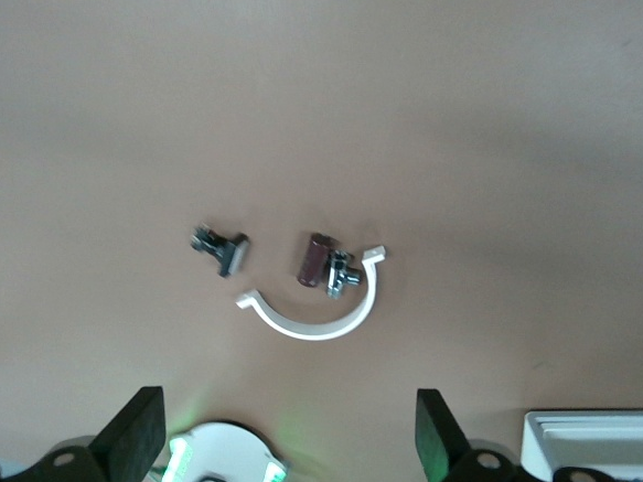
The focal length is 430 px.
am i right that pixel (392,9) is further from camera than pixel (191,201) No.
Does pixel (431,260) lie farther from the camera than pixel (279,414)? No.
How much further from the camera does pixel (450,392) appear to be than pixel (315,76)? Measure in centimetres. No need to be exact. 15cm.
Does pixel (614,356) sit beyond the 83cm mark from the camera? No.
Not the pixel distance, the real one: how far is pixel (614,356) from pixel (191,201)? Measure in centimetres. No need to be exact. 57cm.
